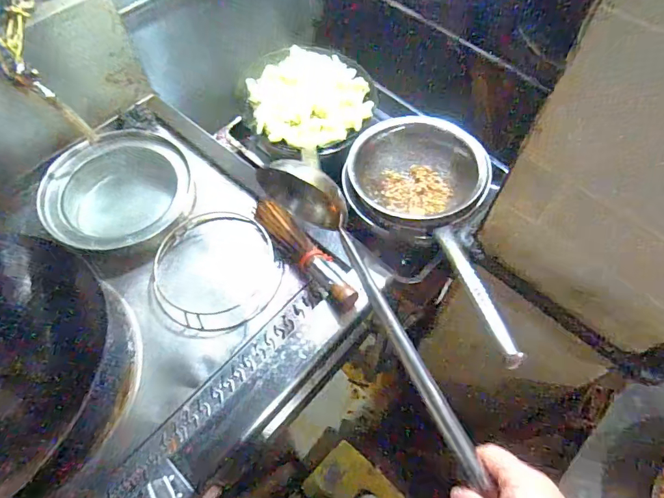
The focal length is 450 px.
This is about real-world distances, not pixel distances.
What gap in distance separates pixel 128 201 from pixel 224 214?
0.293 meters

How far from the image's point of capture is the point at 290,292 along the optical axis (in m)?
0.876

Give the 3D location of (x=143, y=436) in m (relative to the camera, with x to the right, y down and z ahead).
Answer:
(-0.306, 0.305, 0.726)

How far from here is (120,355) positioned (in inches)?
30.87

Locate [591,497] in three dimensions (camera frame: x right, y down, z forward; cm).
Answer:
(43.1, 41.2, 74.1)

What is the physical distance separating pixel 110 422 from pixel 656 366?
0.858m

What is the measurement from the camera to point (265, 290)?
0.876 metres

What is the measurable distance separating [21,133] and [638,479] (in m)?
1.342

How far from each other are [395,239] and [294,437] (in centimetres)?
88.2

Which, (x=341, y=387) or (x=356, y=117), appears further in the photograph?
(x=341, y=387)

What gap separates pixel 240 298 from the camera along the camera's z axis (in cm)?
86.6

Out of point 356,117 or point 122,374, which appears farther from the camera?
point 356,117

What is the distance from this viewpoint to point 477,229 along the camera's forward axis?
0.768m

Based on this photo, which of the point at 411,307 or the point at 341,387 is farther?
the point at 341,387

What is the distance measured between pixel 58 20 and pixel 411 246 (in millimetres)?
839

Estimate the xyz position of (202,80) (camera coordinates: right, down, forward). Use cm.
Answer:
(-36.9, -48.1, 127.4)

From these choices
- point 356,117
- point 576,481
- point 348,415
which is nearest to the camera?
point 576,481

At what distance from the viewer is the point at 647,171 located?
0.592m

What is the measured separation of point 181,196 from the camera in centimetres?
95.8

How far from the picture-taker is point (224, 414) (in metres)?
0.719

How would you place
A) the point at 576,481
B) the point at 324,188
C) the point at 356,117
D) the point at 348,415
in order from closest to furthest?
the point at 324,188
the point at 576,481
the point at 356,117
the point at 348,415

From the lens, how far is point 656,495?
69.7 centimetres

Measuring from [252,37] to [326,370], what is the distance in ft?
3.135
